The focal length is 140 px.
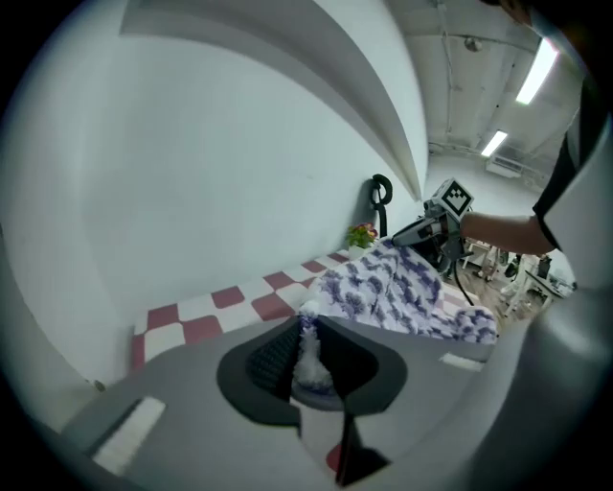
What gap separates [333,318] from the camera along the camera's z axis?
0.100 m

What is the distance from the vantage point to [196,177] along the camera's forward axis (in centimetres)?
23.0

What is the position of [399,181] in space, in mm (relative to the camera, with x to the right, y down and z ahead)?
(1054, -701, 1372)

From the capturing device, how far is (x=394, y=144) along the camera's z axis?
86.2cm

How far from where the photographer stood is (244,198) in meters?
0.318

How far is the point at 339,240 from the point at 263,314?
53.2cm

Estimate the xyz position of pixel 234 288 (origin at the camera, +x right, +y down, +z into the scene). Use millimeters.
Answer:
(-164, 101, 305)

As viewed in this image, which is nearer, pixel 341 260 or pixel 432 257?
pixel 432 257

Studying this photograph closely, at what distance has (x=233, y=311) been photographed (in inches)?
9.55

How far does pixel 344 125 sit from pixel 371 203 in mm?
522

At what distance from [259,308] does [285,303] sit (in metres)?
0.056

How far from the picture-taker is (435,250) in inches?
10.13

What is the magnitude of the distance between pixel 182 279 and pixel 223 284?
0.099 meters

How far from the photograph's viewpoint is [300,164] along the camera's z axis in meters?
0.406

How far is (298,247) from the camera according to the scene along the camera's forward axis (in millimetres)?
498

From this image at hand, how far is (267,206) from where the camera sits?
1.217 feet

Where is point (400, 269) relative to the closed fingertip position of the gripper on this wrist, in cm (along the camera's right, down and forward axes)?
(17.0, -0.5, 12.9)

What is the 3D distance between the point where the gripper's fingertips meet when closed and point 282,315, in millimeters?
174

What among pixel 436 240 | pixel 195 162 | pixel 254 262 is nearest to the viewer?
pixel 195 162

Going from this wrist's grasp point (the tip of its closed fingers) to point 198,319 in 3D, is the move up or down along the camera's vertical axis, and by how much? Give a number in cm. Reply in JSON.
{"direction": "down", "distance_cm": 8.0}

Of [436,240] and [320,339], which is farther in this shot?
[436,240]

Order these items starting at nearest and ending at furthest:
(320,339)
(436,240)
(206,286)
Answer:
(320,339) → (436,240) → (206,286)

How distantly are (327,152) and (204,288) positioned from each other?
1.867ft

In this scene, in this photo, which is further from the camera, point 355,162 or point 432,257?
point 355,162

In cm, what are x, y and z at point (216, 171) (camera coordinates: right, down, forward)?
(-18.5, -15.3, 25.4)

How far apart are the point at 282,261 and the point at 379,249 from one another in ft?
0.975

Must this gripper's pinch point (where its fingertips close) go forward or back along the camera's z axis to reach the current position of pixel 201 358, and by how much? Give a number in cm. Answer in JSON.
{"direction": "back", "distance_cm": 6.2}
